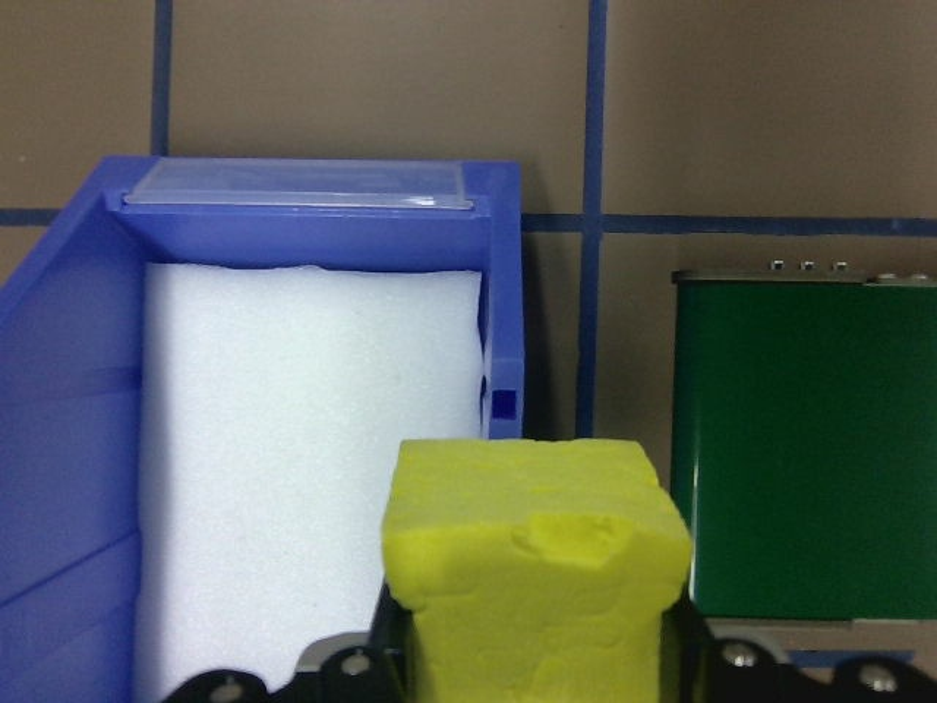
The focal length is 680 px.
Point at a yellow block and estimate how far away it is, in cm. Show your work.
Location: (536, 563)
Edge pixels: (385, 571), (688, 571)
Size in the image = 688 - 385 = 303 px
Physical size ≈ 5.8 cm
Distance = focal length × physical size / size in the image = 680 × 5.8 / 303 = 13.0 cm
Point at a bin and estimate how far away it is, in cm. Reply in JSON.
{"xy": [75, 440], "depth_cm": 29.2}
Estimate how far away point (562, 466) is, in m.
0.156
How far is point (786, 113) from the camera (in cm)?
36.6
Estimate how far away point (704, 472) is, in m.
0.300
